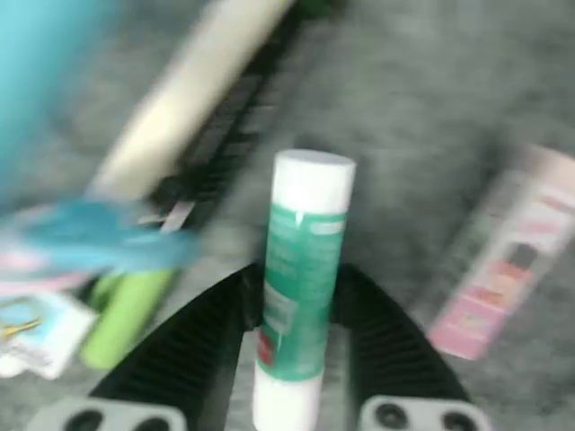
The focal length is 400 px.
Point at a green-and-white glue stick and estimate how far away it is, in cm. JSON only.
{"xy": [306, 216], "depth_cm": 9.8}
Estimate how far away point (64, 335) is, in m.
0.12
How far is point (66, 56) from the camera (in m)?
0.10
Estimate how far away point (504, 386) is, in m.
0.13
